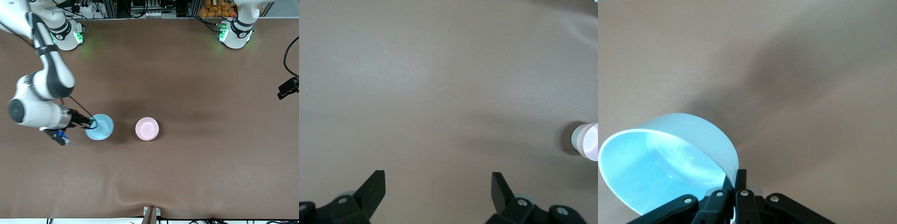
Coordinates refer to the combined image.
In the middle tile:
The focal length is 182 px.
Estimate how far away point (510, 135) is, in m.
0.598
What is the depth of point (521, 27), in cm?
56.6
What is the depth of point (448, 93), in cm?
57.9
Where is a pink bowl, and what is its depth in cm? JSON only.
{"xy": [590, 142], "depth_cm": 55.9}
